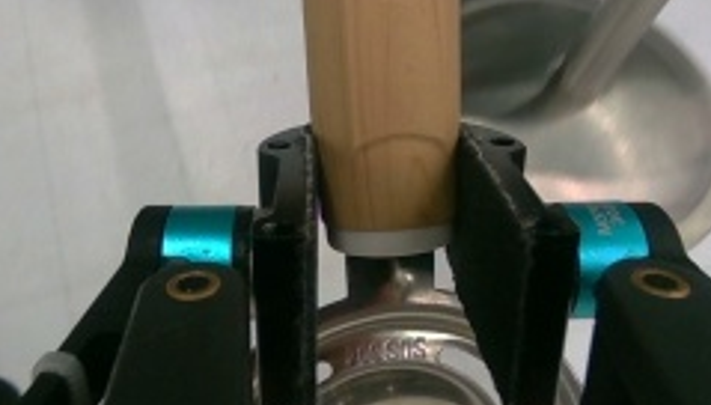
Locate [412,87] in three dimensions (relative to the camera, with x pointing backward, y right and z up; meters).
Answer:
(-0.084, 0.007, 0.015)

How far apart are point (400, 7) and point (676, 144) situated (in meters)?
0.230

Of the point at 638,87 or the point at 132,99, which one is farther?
the point at 638,87

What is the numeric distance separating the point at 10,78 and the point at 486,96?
19.4 cm

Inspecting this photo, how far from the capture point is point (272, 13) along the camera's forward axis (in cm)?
28.4

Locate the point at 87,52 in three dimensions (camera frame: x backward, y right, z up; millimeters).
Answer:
(-260, -112, 63)

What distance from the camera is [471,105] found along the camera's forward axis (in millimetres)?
268

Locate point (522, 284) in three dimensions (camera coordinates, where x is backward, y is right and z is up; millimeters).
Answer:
(-74, 18, -9)

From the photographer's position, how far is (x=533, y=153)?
0.846 feet

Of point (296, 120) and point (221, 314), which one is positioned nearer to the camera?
point (221, 314)

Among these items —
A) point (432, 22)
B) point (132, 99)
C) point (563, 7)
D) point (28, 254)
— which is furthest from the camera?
point (563, 7)

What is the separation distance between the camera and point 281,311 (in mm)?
74

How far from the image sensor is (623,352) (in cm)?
6.4

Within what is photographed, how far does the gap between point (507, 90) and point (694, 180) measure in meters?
0.082

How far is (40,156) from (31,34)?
62mm

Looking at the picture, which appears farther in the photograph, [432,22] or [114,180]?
[114,180]

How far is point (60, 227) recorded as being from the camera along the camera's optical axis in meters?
0.223

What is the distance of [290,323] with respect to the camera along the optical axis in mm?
75

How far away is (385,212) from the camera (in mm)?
87

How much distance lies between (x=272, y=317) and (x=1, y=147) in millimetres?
205

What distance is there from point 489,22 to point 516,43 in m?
0.016

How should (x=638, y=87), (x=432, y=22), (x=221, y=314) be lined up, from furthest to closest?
1. (x=638, y=87)
2. (x=432, y=22)
3. (x=221, y=314)

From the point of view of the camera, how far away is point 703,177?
27.0 centimetres
